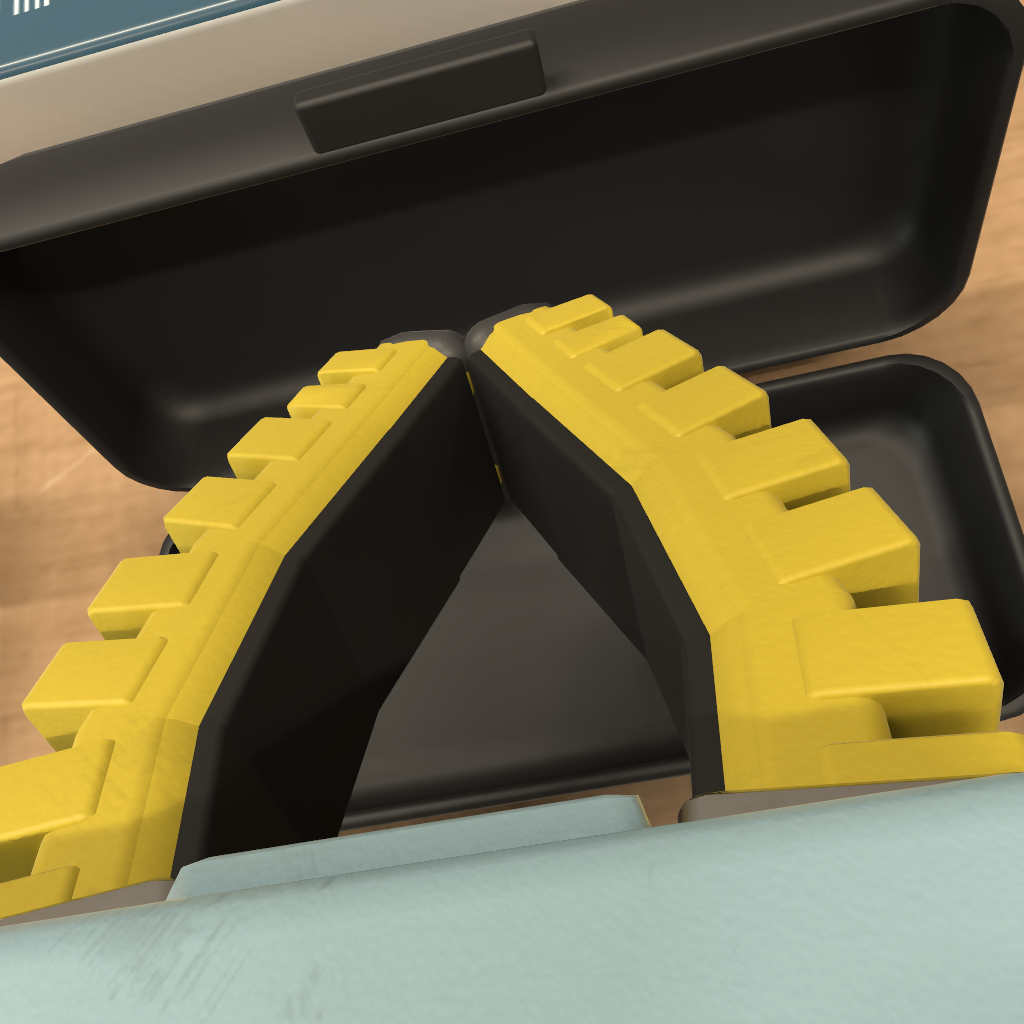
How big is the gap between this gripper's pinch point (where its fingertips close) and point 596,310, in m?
0.024

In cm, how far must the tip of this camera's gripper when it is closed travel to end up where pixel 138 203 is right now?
6.4

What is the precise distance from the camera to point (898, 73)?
0.166 meters

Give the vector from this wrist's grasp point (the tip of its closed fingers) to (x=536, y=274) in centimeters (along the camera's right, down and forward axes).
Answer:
(0.9, -3.5, 5.7)

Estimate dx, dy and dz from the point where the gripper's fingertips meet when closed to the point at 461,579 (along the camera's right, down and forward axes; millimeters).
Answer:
(-8, 31, 84)

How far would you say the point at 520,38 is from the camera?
0.131m

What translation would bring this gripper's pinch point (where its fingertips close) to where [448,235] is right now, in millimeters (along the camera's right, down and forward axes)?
(-9, -40, 46)

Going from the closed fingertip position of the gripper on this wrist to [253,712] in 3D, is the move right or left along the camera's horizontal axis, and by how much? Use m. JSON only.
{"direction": "left", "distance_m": 0.021}

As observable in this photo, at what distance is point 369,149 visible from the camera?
14.2 cm

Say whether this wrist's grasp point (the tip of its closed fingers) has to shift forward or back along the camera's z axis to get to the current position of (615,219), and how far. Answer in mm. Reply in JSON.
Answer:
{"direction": "forward", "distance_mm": 47}

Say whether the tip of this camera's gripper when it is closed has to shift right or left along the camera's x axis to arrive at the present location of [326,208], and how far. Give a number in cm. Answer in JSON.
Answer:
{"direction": "left", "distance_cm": 3.1}

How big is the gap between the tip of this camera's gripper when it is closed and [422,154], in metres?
0.059

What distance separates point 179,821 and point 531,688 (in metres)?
0.141

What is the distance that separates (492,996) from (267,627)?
54 mm

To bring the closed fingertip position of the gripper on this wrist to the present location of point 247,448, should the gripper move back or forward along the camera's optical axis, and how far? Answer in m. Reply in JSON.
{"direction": "back", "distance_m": 0.024}

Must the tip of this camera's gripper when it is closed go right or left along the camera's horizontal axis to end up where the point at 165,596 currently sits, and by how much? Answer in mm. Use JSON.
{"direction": "left", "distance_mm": 32}

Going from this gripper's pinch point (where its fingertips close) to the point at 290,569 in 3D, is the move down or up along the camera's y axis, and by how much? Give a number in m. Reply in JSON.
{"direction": "down", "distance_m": 0.021}

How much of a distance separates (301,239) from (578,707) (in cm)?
11.4

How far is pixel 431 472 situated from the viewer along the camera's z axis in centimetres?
12.2

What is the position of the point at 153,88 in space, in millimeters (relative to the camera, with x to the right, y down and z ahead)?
(-90, -107, 238)
